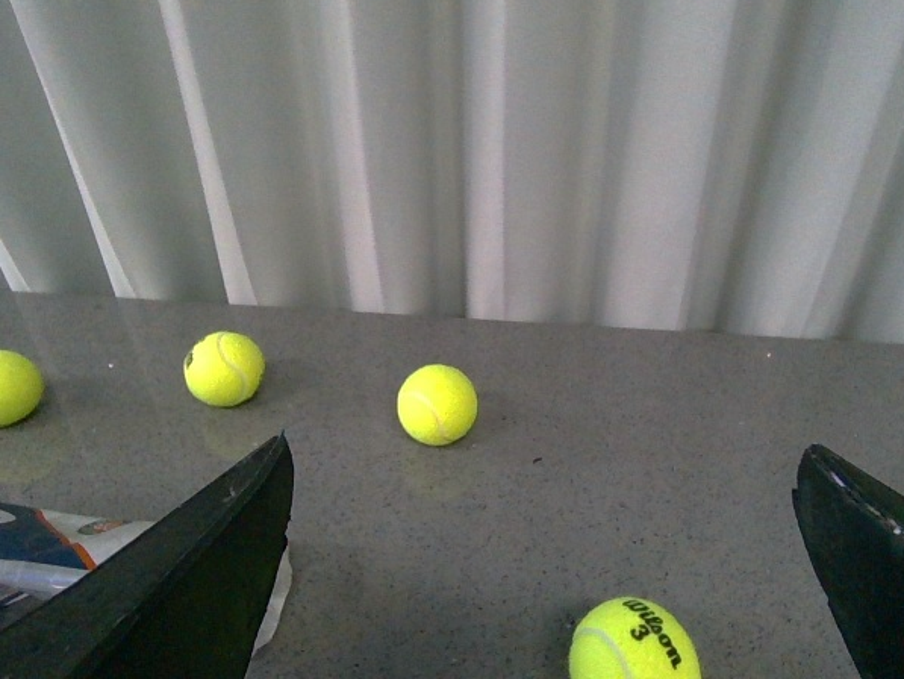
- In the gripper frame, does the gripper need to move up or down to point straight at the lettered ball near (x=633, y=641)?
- It's down in the gripper's frame.
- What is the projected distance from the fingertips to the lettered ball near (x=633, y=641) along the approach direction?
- Approximately 10.6 cm.
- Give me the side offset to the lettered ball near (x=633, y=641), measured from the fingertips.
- Roughly 6.7 cm to the right.
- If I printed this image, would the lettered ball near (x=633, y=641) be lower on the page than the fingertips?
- Yes.
